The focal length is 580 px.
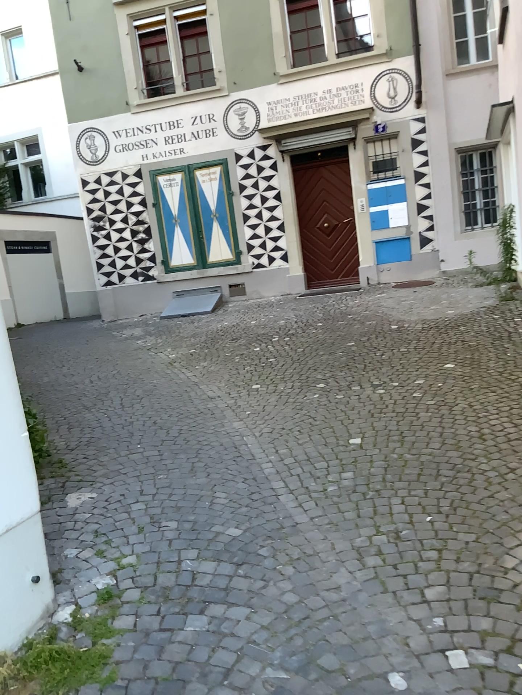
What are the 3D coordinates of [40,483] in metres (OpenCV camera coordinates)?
(-1.24, 0.81, 3.28)

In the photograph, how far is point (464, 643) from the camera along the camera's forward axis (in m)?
1.82

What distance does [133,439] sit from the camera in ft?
13.1

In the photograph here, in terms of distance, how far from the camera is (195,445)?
382 centimetres

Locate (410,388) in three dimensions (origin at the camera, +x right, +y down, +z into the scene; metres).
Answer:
(1.11, 0.36, 4.25)

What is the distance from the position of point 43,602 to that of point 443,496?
1.77m

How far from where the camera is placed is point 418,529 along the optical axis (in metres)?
2.49

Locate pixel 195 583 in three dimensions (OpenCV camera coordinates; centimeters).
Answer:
(-25, 95, 226)

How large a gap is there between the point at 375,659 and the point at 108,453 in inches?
94.0

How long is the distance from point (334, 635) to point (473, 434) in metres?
1.77

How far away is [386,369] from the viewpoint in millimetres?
4777

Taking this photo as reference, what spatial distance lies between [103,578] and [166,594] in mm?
300

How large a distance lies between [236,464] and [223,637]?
5.07 feet

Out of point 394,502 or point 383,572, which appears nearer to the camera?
point 383,572

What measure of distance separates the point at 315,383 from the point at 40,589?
309 centimetres

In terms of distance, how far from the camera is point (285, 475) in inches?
128

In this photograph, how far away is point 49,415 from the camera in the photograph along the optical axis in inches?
186

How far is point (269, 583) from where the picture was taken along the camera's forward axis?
2.24 meters

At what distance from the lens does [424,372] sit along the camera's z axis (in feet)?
14.9
